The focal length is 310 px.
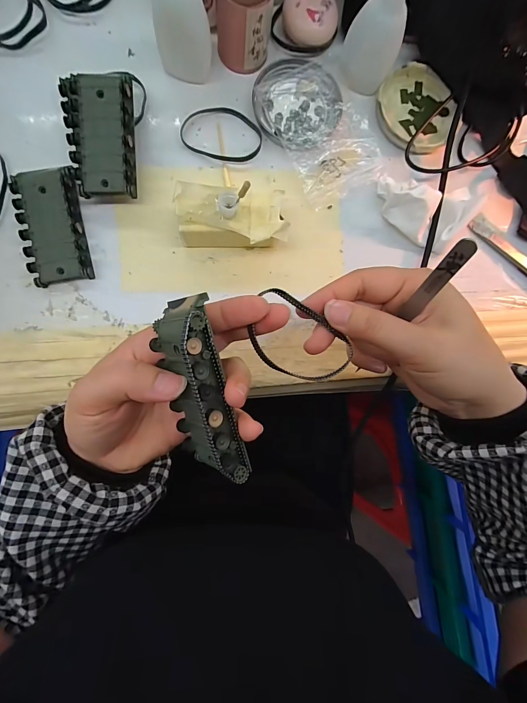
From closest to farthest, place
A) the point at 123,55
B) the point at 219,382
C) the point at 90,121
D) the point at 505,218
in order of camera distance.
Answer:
1. the point at 219,382
2. the point at 90,121
3. the point at 123,55
4. the point at 505,218

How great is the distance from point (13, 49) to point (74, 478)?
13.97 inches

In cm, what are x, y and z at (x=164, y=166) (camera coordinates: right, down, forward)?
(-8.4, -15.8, 26.6)

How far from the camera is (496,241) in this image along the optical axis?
294mm

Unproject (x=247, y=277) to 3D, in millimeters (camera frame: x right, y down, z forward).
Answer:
(-14, -65, 272)

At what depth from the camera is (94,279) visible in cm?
26.0

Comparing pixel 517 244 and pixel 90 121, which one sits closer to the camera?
pixel 90 121

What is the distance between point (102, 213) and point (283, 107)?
184 mm

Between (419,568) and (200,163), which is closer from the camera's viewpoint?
(200,163)

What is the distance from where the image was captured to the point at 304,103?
28.0cm

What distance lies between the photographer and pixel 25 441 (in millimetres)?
192

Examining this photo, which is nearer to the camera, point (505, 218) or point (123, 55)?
point (123, 55)

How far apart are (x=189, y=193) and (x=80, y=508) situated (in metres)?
0.23

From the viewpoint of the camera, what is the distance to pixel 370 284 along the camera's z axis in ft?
0.62

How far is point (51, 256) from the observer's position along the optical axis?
0.25m

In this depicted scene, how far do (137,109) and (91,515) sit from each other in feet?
1.03

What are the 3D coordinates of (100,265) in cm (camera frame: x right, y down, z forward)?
(-13.7, -7.2, 26.2)

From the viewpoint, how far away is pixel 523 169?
28.8 centimetres

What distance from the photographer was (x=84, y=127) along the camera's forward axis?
23.8 cm

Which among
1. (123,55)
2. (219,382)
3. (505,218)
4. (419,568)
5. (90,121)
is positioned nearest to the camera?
(219,382)

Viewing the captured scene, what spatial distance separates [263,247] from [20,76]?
251 mm

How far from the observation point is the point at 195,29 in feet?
0.80

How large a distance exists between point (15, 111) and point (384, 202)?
0.32 meters
